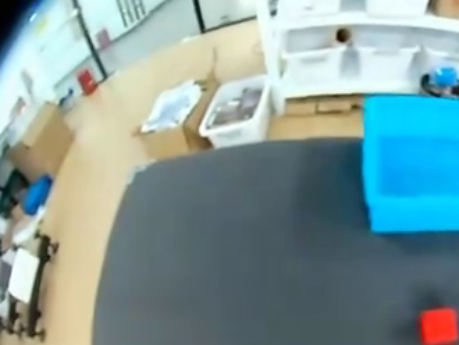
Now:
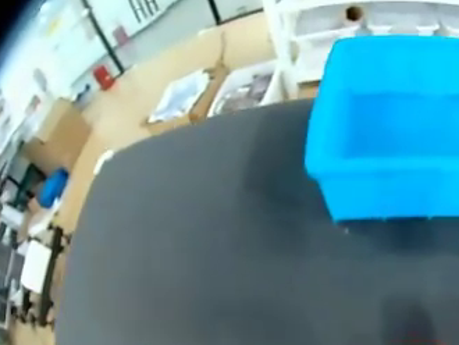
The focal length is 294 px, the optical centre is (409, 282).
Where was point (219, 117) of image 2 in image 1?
[261, 144]
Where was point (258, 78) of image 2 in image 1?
[247, 92]
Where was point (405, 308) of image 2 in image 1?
[425, 289]
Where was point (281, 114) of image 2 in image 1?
[319, 150]
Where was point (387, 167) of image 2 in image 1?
[419, 202]
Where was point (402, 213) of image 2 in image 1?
[419, 228]
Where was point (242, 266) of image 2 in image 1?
[308, 263]
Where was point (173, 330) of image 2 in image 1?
[249, 312]
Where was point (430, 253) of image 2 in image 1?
[438, 254]
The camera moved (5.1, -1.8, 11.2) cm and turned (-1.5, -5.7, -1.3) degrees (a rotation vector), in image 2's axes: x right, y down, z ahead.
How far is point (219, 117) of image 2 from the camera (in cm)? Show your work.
Match in image 1: (261, 144)
Lens distortion: too large to triangulate
Depth ≈ 25.1 cm
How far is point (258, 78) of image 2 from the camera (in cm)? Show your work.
Match in image 1: (247, 92)
Lens distortion: too large to triangulate
Depth ≈ 106.4 cm
